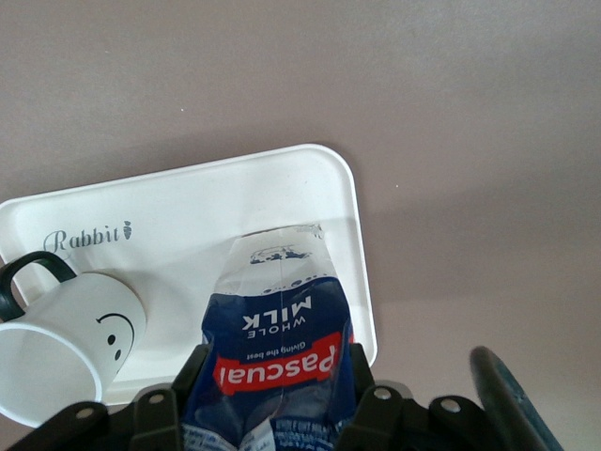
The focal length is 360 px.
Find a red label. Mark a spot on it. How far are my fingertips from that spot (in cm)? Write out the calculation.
Where the fingertips would meet: at (278, 359), depth ≈ 16.4 cm
Red label: at (235, 376), depth ≈ 12.9 cm
Ahead = object depth − fingertip depth = 12.9 − 16.4 = -3.5 cm
Right of the fingertips ≈ -1.3 cm
Down from the fingertips ≈ -0.7 cm
Distance = √(ahead² + right² + down²) = √((-3.5)² + (-1.3)² + (-0.7)²) = 3.8 cm
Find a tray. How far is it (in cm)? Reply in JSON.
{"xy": [161, 229], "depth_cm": 30.6}
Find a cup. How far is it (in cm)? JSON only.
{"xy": [99, 337], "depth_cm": 26.6}
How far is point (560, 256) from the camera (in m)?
0.30
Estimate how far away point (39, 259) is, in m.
0.29
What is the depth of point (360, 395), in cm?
11.8
